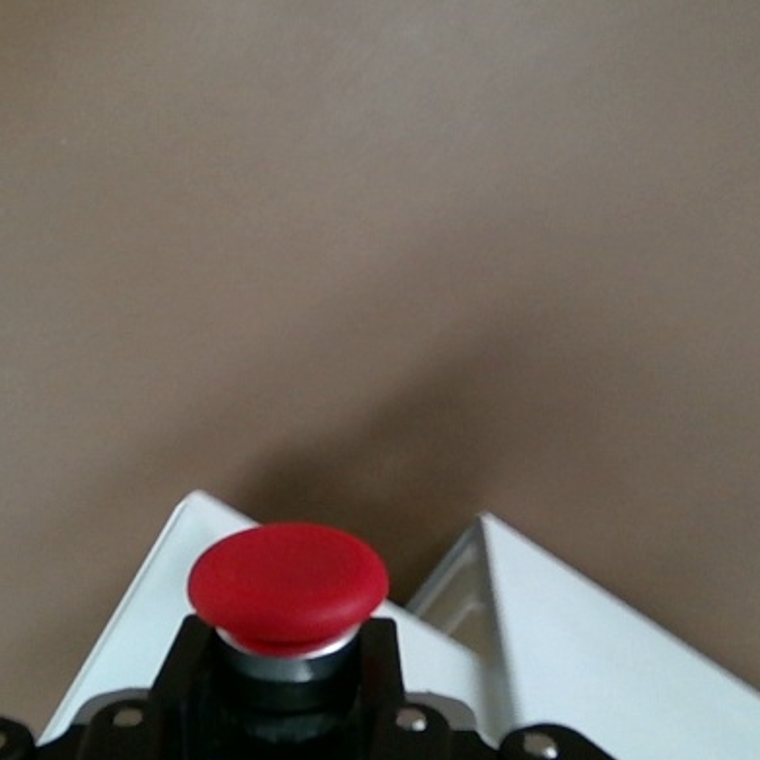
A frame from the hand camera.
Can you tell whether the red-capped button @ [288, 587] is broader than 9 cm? No.
